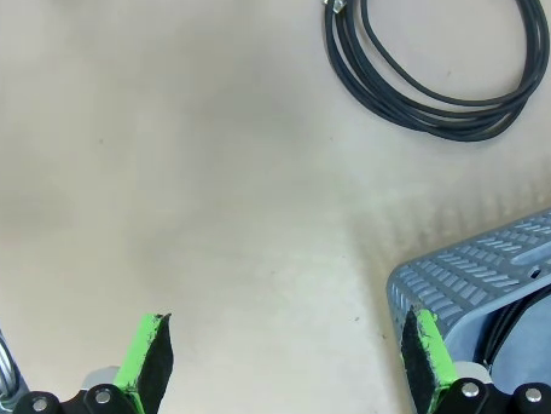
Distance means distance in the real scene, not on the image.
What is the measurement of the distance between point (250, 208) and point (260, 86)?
0.083 metres

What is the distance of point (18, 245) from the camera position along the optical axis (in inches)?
11.59

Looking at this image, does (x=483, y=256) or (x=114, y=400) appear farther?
(x=483, y=256)

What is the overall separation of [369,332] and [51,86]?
29.4 centimetres

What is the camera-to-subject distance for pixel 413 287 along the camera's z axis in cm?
25.3

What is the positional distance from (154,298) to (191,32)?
0.188m

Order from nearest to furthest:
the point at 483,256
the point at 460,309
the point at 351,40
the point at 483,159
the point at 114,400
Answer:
the point at 114,400
the point at 460,309
the point at 483,256
the point at 351,40
the point at 483,159

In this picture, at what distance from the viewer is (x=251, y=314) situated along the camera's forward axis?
30.4 centimetres

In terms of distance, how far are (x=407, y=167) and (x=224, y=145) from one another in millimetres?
128

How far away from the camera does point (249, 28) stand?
28.0 centimetres

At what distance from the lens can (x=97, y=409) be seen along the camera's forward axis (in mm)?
84

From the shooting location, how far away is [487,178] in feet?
0.976

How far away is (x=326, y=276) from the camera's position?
30.2cm

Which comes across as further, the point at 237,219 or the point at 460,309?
the point at 237,219

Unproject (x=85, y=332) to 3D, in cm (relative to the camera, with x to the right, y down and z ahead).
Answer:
(-14.6, 9.5, 30.4)

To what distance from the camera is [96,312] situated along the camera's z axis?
11.88 inches

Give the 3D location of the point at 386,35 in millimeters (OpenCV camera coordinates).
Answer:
(77, -120, 283)

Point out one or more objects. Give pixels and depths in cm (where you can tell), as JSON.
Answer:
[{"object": "stored cable", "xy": [505, 317]}, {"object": "table", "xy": [436, 184], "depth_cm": 29.7}]
